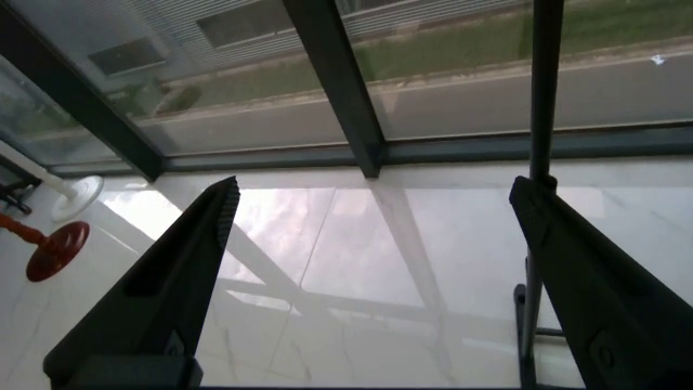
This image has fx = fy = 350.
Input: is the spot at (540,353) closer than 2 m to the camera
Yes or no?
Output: yes
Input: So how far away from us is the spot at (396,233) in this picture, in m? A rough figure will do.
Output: 1.45 m
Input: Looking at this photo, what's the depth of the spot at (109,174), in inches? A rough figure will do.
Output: 104 in
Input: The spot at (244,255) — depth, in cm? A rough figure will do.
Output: 166 cm
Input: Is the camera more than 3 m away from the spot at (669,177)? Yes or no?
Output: no
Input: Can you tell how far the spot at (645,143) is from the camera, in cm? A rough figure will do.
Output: 125 cm
